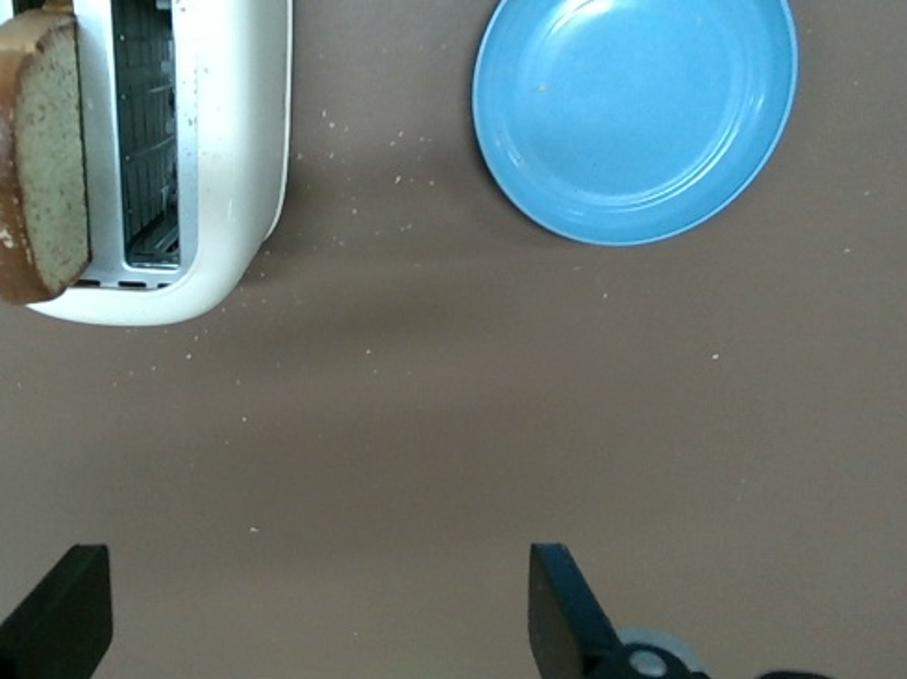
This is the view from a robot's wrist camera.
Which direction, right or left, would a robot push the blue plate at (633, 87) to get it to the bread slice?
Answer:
Left.
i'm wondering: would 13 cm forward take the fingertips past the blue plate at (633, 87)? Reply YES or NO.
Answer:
NO.
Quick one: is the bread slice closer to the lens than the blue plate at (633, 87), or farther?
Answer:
Closer.
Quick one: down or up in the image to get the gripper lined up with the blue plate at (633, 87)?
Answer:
Up.
